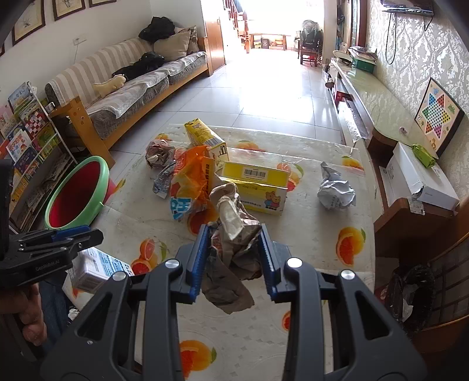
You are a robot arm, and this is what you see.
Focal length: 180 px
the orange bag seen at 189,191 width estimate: 6 centimetres
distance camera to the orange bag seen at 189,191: 25 centimetres
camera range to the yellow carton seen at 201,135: 34 centimetres
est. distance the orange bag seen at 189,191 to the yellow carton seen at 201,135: 14 centimetres
